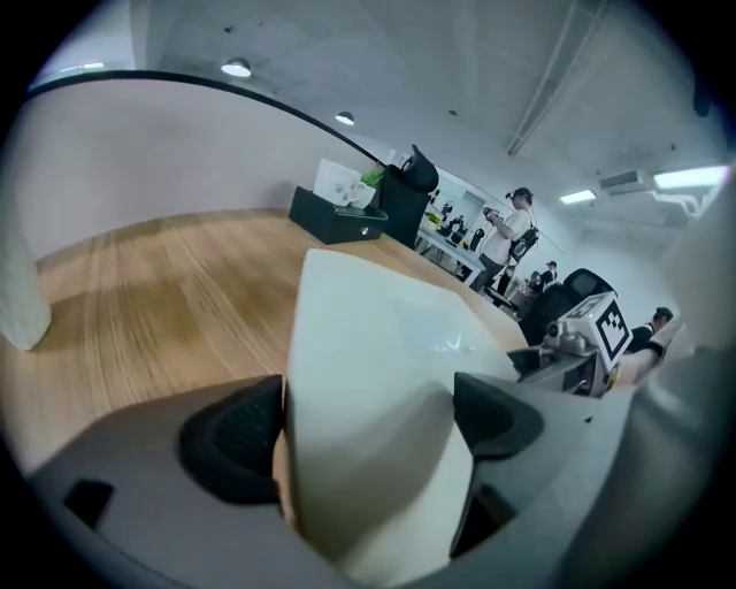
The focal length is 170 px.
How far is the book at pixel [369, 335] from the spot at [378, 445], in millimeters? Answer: Roughly 61 mm.
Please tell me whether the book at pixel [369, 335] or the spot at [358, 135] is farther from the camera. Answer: The spot at [358, 135].
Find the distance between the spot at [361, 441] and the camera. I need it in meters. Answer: Roughly 0.066 m.
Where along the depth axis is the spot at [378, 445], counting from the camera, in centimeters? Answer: Roughly 6.7 cm.
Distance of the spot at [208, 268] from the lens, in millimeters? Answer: Roughly 167 mm.
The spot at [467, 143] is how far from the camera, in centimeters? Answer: Roughly 319.5 cm.
